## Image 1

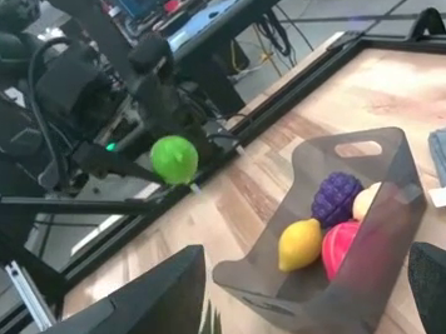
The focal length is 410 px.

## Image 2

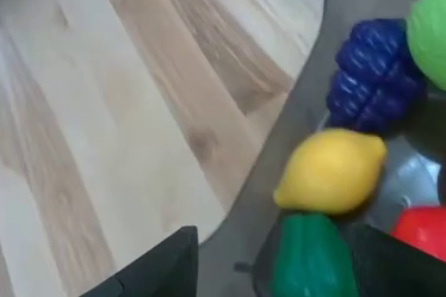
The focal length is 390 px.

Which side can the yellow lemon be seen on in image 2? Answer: right
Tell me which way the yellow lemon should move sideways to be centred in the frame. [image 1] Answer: left
